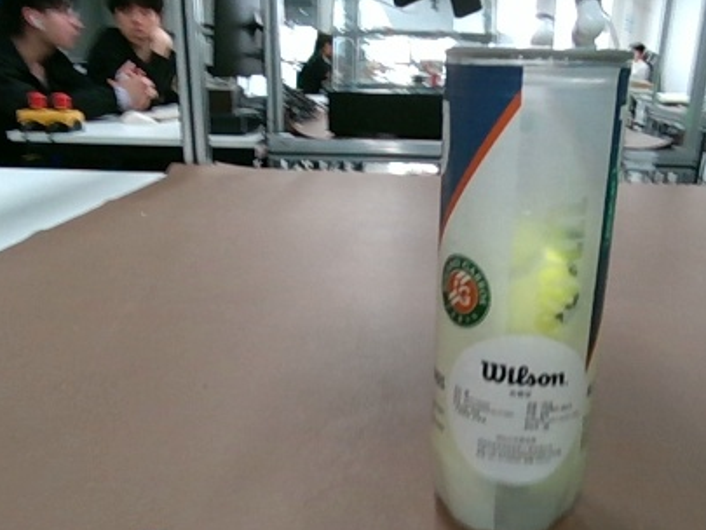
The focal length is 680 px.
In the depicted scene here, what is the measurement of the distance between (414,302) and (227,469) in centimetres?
28.9

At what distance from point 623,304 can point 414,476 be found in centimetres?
34.3

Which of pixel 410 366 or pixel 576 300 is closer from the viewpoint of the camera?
pixel 576 300

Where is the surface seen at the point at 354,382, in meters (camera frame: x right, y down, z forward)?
(0.002, 0.081, 0.461)

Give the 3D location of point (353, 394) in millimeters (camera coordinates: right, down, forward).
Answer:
(1, 86, 443)

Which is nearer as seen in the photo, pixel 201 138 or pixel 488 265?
pixel 488 265

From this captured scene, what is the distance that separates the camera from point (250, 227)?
0.888m

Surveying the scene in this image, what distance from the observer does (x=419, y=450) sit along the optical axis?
1.231ft

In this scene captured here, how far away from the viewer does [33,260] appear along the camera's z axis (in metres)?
0.746

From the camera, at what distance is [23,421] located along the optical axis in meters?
0.415

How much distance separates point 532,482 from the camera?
28.6 centimetres

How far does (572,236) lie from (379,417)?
202 mm

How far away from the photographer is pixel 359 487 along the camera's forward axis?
1.126 feet

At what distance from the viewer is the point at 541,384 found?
274mm

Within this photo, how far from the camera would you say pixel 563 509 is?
0.302m

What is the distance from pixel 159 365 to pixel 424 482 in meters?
0.230

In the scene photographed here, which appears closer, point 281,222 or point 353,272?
point 353,272

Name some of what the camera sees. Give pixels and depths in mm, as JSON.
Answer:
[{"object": "yellow ball", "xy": [548, 278], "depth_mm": 261}]
